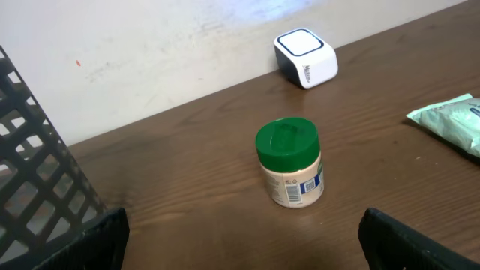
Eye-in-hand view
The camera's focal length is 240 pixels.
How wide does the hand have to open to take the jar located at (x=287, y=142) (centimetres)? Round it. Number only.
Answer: 6
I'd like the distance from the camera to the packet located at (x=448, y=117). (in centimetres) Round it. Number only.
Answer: 28
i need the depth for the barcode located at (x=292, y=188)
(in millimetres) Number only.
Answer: 256
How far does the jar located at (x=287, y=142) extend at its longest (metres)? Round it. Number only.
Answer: 0.10
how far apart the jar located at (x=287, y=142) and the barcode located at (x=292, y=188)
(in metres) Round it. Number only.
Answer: 0.05
